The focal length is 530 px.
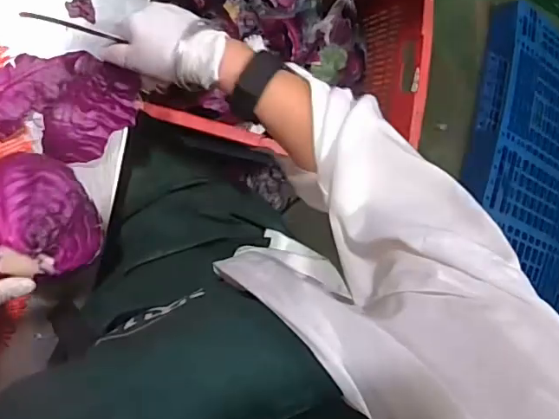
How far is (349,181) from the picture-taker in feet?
1.23

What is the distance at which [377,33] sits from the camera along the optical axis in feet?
3.48

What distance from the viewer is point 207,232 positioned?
57.4 cm

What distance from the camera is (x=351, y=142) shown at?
15.15 inches

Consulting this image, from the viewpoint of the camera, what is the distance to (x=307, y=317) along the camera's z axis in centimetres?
30.8

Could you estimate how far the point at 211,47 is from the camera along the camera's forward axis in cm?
39.5

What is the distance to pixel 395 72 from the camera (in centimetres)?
99.8

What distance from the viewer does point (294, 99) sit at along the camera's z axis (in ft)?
1.32

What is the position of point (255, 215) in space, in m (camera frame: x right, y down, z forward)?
(-0.026, 0.006, 0.593)

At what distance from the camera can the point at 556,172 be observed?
5.561ft
